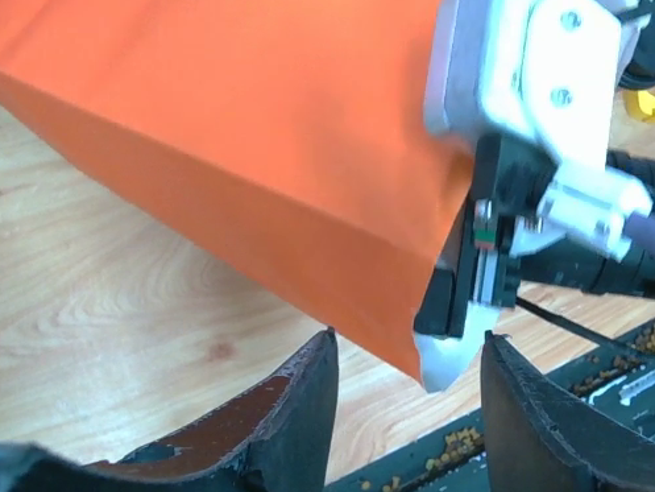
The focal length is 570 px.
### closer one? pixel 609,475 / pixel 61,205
Pixel 609,475 is closest.

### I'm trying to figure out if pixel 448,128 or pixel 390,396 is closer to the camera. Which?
That's pixel 448,128.

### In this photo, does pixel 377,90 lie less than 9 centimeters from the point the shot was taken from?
Nope.

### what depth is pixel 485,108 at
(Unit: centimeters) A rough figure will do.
Maybe 13 centimeters.

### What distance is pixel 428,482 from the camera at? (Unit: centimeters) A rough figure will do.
Approximately 42 centimeters.

